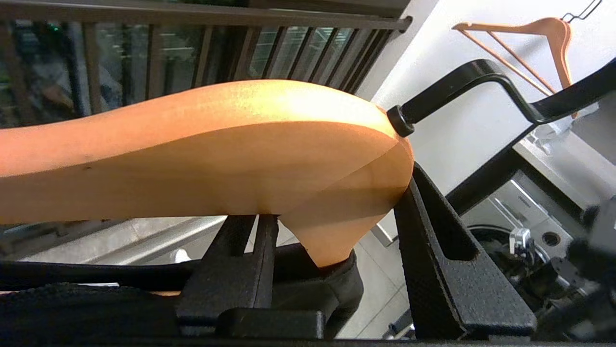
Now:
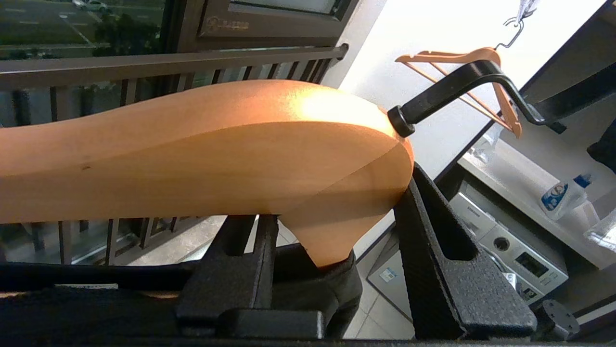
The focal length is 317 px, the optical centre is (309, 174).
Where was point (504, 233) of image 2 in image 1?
[555, 227]
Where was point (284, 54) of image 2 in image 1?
[347, 20]
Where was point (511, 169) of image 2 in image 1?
[578, 165]
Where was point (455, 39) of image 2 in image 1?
[528, 14]
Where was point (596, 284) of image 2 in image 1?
out of view
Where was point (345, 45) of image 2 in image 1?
[409, 18]
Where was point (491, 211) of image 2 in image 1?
[544, 203]
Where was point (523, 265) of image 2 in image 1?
[572, 264]
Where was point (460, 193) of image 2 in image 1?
[513, 181]
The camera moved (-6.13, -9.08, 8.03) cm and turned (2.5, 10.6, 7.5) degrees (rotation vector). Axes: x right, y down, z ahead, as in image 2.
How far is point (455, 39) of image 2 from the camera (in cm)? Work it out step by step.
Match in image 1: (528, 14)
Lens distortion: small
Corrected for the turn = (528, 14) rotated by (-2.5, -10.6, -7.5) degrees = (429, 24)
Parallax in x = 429 - 455 = -26 px
Pixels from centre = 429 - 309 = 120 px
Depth = (focal length * move right - pixels from centre * move ahead) / parallax = (317 * (-6.13) - 120 * 8.03) / (-26) = (-1943.21 - 963.6) / (-26) = -2906.81 / (-26) = 111.8 cm
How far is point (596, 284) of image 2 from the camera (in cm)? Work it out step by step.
Match in image 1: out of view, so can't triangulate
Depth: about 122.8 cm
